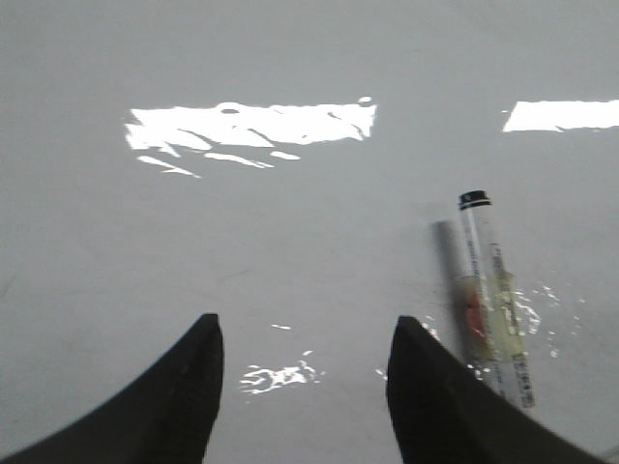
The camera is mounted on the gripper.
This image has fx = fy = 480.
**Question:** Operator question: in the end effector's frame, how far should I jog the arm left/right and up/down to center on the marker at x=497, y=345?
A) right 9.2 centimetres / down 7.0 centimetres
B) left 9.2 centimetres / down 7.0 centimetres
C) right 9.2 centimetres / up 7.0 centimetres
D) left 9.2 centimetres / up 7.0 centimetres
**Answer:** A

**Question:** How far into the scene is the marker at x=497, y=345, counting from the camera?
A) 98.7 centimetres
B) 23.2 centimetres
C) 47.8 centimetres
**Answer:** B

